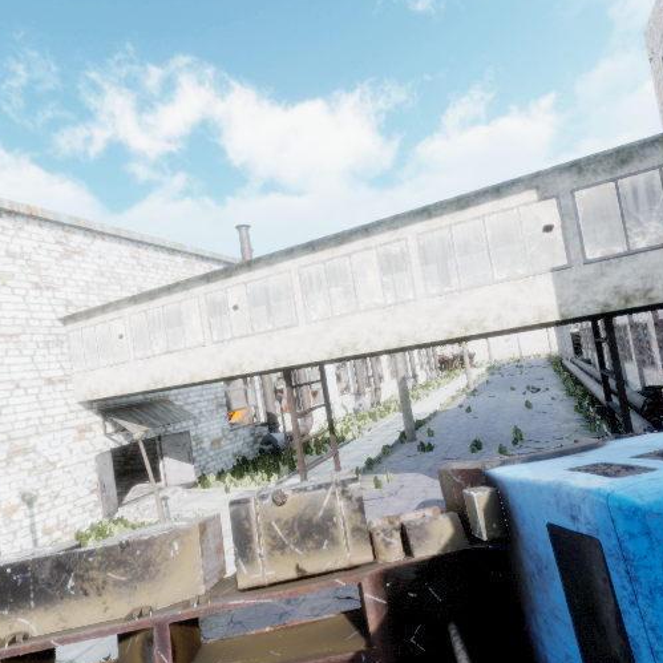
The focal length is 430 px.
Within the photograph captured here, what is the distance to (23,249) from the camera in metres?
14.6

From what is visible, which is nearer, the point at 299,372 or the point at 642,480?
the point at 642,480

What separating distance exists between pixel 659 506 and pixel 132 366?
14.3m

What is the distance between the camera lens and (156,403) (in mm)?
17878

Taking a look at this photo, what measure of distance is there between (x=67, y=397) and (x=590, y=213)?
57.1ft

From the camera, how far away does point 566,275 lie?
8548 millimetres

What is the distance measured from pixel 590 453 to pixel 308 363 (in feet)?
27.6

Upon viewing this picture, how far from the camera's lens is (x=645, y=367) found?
1959 cm

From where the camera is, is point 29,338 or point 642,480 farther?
point 29,338

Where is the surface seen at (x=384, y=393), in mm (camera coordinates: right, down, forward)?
(5558, 6567, 43848)

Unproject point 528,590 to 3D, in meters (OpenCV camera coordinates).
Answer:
(1.76, 2.32, 3.67)

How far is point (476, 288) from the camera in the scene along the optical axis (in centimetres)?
931

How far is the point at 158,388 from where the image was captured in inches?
560

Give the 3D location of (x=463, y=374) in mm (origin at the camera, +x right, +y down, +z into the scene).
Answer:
(19849, 6509, 63381)

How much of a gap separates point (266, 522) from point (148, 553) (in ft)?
3.93

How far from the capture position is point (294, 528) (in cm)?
429

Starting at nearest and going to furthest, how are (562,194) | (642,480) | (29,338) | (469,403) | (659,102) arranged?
1. (642,480)
2. (562,194)
3. (659,102)
4. (29,338)
5. (469,403)

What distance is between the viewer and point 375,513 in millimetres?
11829

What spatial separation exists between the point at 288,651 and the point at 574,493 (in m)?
3.20

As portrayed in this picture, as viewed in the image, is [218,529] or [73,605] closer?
[73,605]

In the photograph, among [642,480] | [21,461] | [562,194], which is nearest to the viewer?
[642,480]

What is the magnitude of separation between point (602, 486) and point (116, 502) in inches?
669

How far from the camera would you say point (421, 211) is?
9.84 meters
